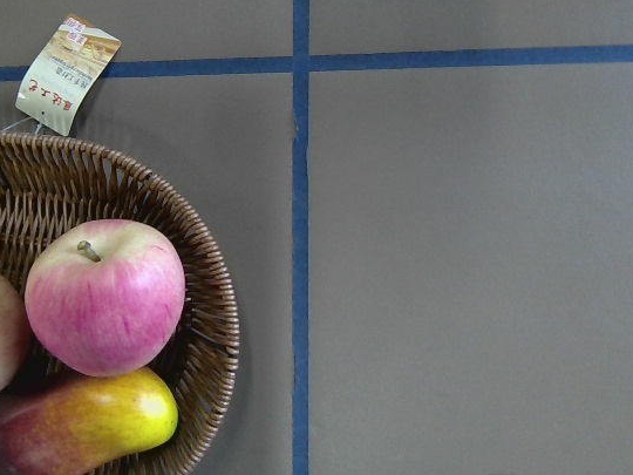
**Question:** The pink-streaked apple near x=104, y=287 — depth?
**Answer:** 26.2 centimetres.

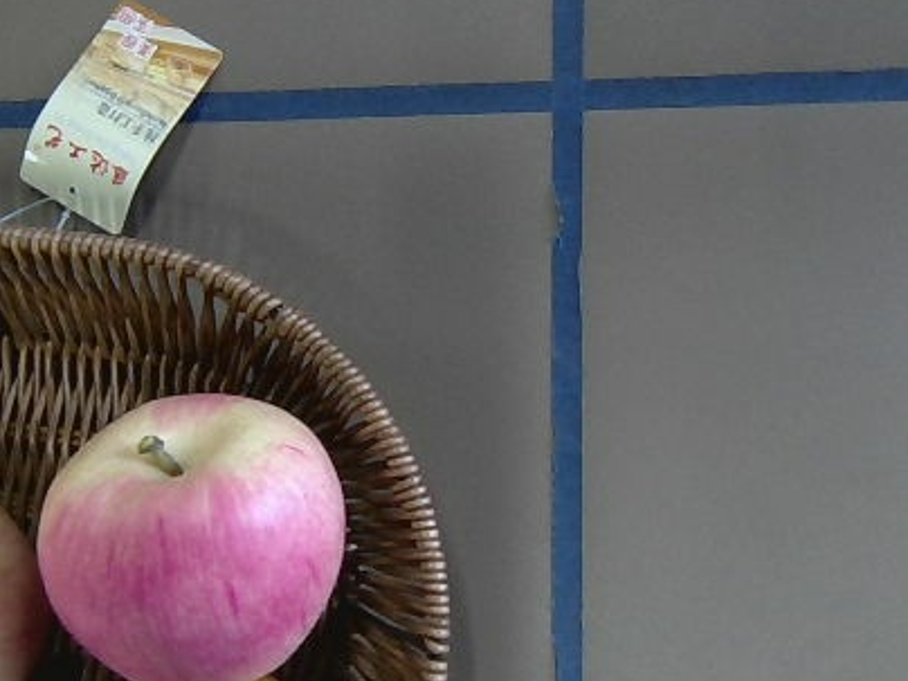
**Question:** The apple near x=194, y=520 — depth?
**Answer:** 26.3 centimetres.

